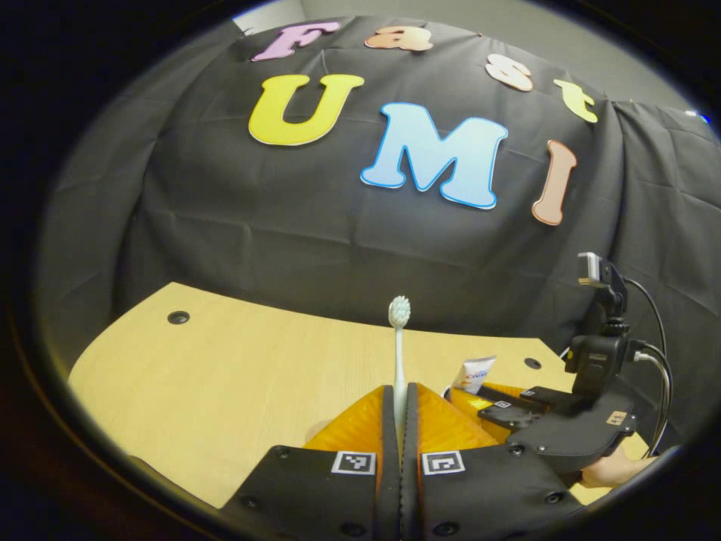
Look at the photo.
Could you estimate how far point x=234, y=212 is from the camera?
Answer: approx. 69.0 centimeters
How far into the scene is point x=534, y=237, counting from the camera?
Answer: approx. 64.9 centimeters
What's the distance to point x=256, y=202 from the camera position?
Answer: approx. 68.2 centimeters
